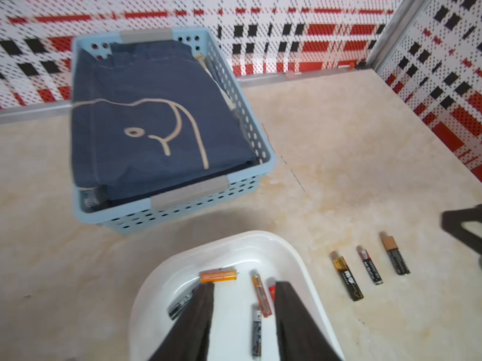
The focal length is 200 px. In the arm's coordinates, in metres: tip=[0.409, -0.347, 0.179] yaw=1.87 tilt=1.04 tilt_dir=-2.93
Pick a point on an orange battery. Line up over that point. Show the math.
Orange battery: at (216, 276)
Going straight down, the gripper lands at: (222, 306)
Offset right in the image ≈ -0.009 m
Offset up in the image ≈ 0.029 m
Image right, in the arm's axes = (cos(yaw), sin(yaw)) = (cos(1.87), sin(1.87)) = (-0.295, 0.956)
Image up, in the arm's axes = (-sin(yaw), cos(yaw)) = (-0.956, -0.295)
Move = offset right × image right + offset up × image up = -0.009 × (-0.295, 0.956) + 0.029 × (-0.956, -0.295) = (-0.025, -0.017) m
Goal = tip + move = (0.409, -0.347) + (-0.025, -0.017) = (0.384, -0.364) m
Distance to move = √((-0.025)² + (-0.017)²) = 0.030 m
Already lined up (within 0.02 m)? 0.030 ≥ 0.02, so no
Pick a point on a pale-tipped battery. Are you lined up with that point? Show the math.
Pale-tipped battery: at (369, 265)
Going straight down, the gripper lands at: (222, 306)
Offset right in the image ≈ 0.196 m
Offset up in the image ≈ 0.045 m
Image right, in the arm's axes = (cos(yaw), sin(yaw)) = (cos(1.87), sin(1.87)) = (-0.295, 0.956)
Image up, in the arm's axes = (-sin(yaw), cos(yaw)) = (-0.956, -0.295)
Move = offset right × image right + offset up × image up = 0.196 × (-0.295, 0.956) + 0.045 × (-0.956, -0.295) = (-0.101, 0.174) m
Goal = tip + move = (0.409, -0.347) + (-0.101, 0.174) = (0.308, -0.173) m
Distance to move = √((-0.101)² + 0.174²) = 0.201 m
Lined up (within 0.02 m)? 0.201 ≥ 0.02, so no
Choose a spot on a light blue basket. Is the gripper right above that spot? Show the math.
Light blue basket: at (176, 199)
Going straight down, the gripper lands at: (222, 306)
Offset right in the image ≈ -0.055 m
Offset up in the image ≈ 0.084 m
Image right, in the arm's axes = (cos(yaw), sin(yaw)) = (cos(1.87), sin(1.87)) = (-0.295, 0.956)
Image up, in the arm's axes = (-sin(yaw), cos(yaw)) = (-0.956, -0.295)
Move = offset right × image right + offset up × image up = -0.055 × (-0.295, 0.956) + 0.084 × (-0.956, -0.295) = (-0.064, -0.077) m
Goal = tip + move = (0.409, -0.347) + (-0.064, -0.077) = (0.345, -0.424) m
Distance to move = √((-0.064)² + (-0.077)²) = 0.100 m
Lined up (within 0.02 m)? 0.100 ≥ 0.02, so no
